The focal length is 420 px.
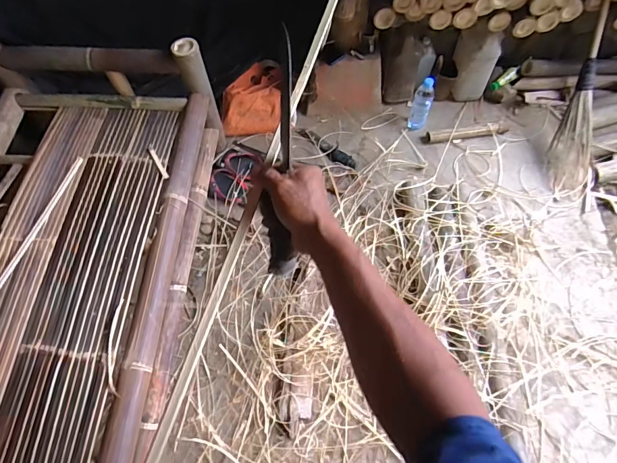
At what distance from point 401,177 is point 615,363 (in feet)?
2.75

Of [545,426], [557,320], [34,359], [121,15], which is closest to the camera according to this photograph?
[34,359]

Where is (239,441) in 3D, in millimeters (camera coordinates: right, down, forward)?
(-195, 589, 1175)

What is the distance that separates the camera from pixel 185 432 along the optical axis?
118.2cm

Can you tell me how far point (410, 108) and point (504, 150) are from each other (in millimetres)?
374

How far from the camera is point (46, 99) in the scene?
1.30 meters

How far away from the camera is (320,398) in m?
1.20

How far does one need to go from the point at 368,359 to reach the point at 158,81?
138.7cm

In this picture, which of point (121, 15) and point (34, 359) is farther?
point (121, 15)

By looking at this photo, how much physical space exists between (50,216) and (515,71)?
1581 mm

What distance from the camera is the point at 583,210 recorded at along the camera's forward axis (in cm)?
143.1

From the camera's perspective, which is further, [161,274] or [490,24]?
[490,24]

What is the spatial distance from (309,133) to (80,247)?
0.87 metres

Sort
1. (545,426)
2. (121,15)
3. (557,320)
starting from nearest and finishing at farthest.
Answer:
(545,426) < (557,320) < (121,15)

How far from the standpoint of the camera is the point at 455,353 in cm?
117.4

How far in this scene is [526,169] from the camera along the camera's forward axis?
4.912ft

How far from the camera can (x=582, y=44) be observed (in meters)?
1.49

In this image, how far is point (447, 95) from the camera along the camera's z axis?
1.59 m

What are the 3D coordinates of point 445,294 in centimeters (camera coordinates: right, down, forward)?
(40.4, 18.6, 122.8)

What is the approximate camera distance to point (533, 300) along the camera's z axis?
125.2 centimetres

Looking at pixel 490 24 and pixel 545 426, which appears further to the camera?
pixel 490 24

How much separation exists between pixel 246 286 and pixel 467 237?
713 millimetres

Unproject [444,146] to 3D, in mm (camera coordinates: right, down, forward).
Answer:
(486, -305, 1493)
